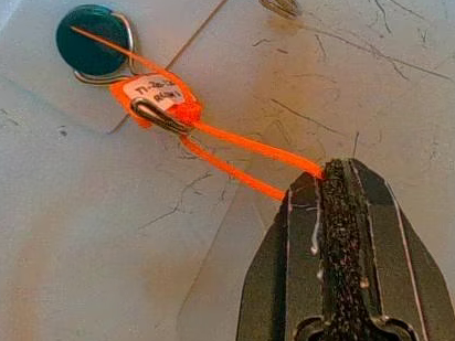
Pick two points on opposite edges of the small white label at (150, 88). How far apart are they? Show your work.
Real size ≈ 1.4 cm
Edges: (129, 82), (184, 99)
Size in the image = √((184 - 129)² + (99 - 82)²) = 58 px
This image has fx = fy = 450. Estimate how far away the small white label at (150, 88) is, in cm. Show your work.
Depth = focal length × real size / size in the image = 450 × 1.4 / 58 = 10.9 cm
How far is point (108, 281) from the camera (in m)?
0.147
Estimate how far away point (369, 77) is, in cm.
12.8
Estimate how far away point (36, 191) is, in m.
0.129
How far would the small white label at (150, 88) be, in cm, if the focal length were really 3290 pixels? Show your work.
Depth = focal length × real size / size in the image = 3290 × 1.4 / 58 = 79.4 cm
